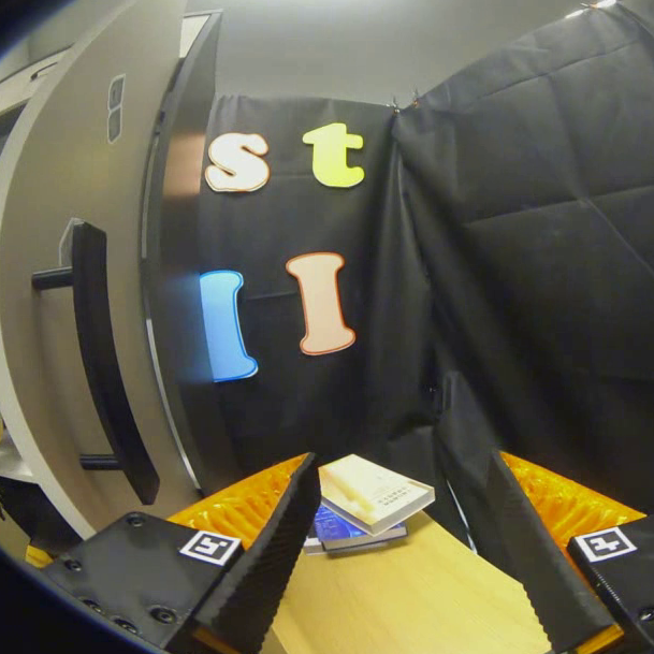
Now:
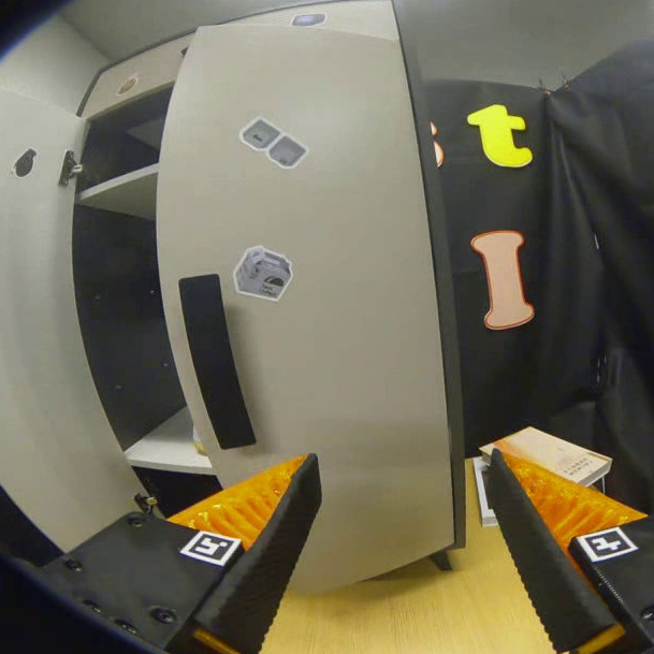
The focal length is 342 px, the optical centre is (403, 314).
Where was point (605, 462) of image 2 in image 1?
[425, 491]
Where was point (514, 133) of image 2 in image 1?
[350, 152]
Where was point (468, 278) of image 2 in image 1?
[279, 303]
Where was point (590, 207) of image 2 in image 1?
[418, 226]
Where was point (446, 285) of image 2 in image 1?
[156, 302]
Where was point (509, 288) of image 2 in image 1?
[327, 312]
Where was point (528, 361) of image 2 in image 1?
[355, 387]
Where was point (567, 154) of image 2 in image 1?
[402, 172]
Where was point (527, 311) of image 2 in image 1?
[347, 336]
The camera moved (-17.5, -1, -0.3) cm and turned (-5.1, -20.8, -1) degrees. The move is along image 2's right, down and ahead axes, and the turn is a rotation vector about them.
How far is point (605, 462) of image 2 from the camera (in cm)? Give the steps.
Match in image 1: (425, 491)
Lens distortion: too large to triangulate
Estimated depth ≈ 56.1 cm
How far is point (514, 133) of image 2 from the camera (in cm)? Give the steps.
Match in image 1: (350, 152)
Lens distortion: too large to triangulate
Estimated depth ≈ 92.1 cm
